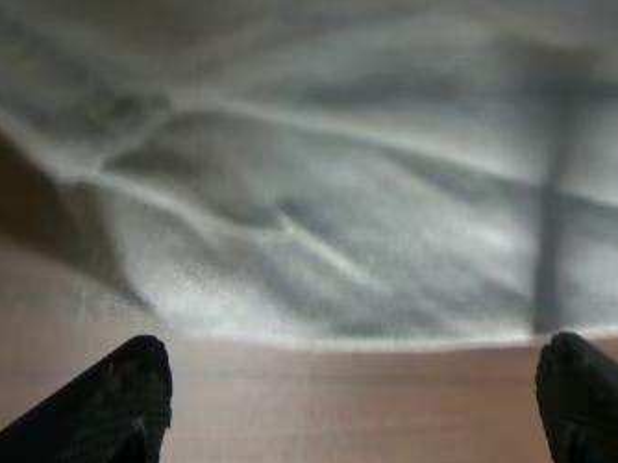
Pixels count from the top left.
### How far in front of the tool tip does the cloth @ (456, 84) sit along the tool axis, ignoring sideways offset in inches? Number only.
0.4

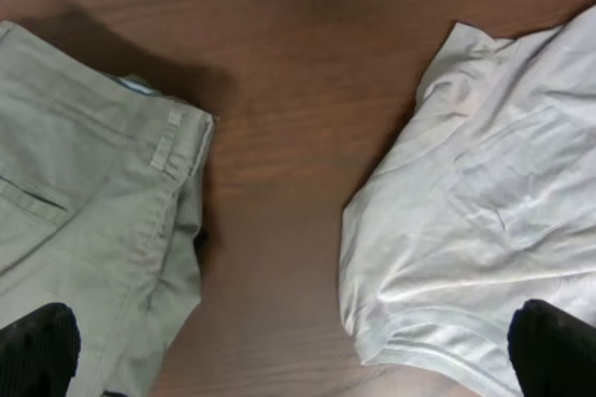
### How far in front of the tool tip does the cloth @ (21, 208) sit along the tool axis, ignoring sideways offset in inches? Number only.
8.5

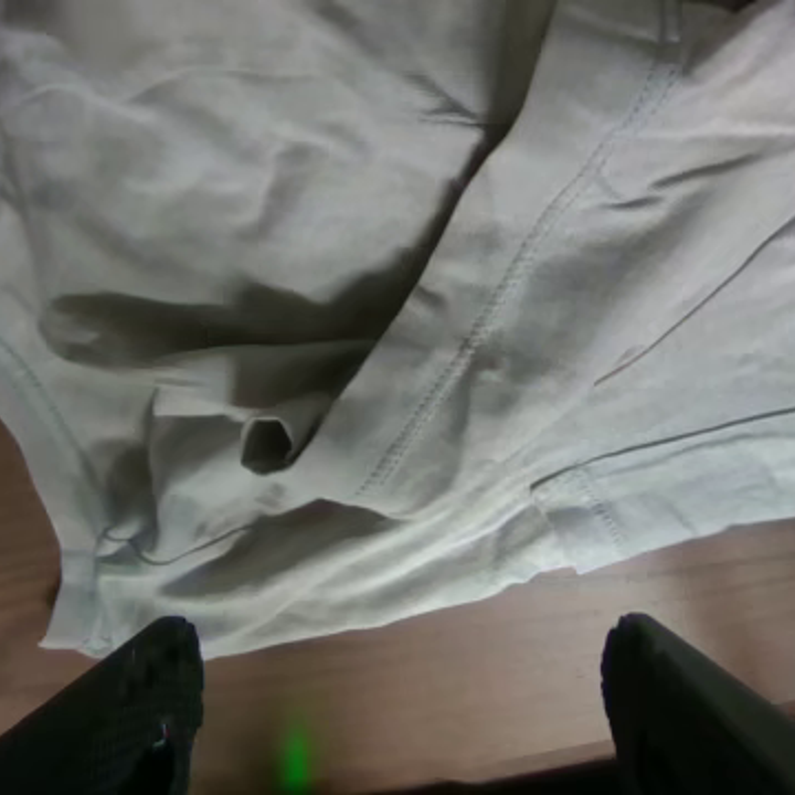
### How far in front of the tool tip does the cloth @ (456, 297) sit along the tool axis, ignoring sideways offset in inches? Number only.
3.9

